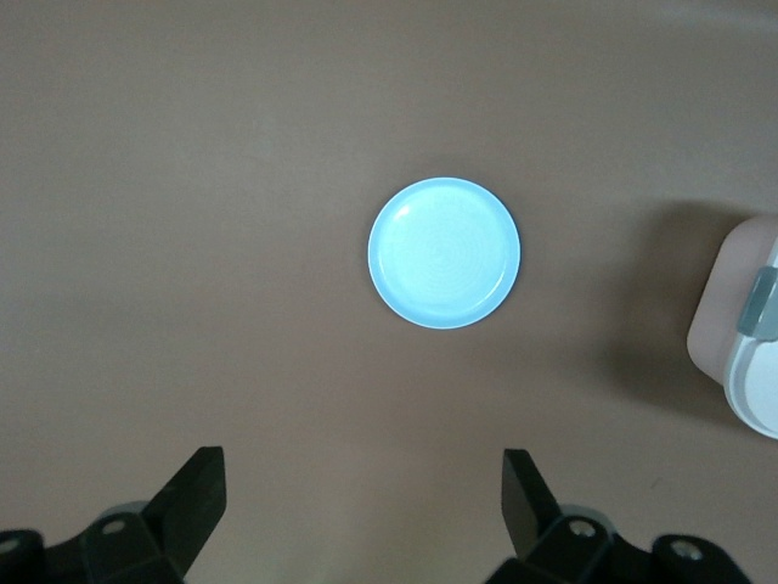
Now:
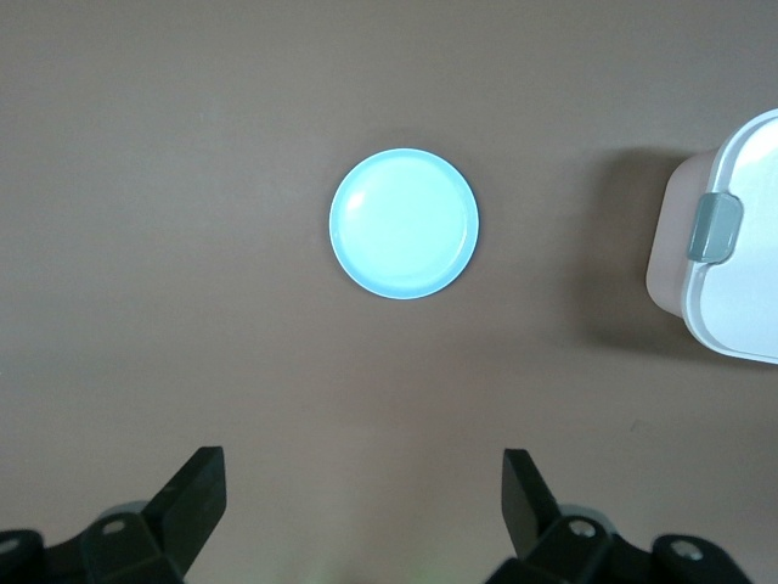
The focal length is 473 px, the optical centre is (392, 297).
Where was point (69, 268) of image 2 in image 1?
[112, 258]
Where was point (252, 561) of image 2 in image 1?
[255, 562]
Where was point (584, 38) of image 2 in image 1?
[652, 82]
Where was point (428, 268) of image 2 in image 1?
[462, 299]
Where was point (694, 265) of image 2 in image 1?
[744, 339]
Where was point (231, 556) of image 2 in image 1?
[236, 555]
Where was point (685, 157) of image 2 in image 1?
[746, 216]
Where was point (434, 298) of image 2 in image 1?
[465, 331]
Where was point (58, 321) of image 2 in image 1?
[97, 308]
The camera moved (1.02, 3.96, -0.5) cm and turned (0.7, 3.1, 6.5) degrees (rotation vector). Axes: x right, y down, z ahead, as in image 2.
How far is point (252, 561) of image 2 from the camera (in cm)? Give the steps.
Same point in image 1: (255, 562)
Lens distortion: small
Corrected for the turn = (255, 562) rotated by (-0.7, -3.1, -6.5) degrees = (258, 590)
Shift in y = 590 - 561 = 29 px
Pixels from centre = 590 - 297 = 293 px
Depth = (focal length × move down - pixels from centre × move ahead) / shift = (473 × 3.96 - 293 × (-0.5)) / 29 = (1873.08 - (-146.5)) / 29 = 2019.58 / 29 = 69.6 cm
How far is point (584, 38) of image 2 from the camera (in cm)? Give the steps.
Same point in image 1: (652, 82)
Lens distortion: small
Corrected for the turn = (652, 82) rotated by (-0.7, -3.1, -6.5) degrees = (594, 69)
Shift in y = 69 - 38 = 31 px
Pixels from centre = 69 - 297 = -228 px
Depth = (focal length × move down - pixels from centre × move ahead) / shift = (473 × 3.96 - (-228) × (-0.5)) / 31 = (1873.08 - 114) / 31 = 1759.08 / 31 = 56.7 cm
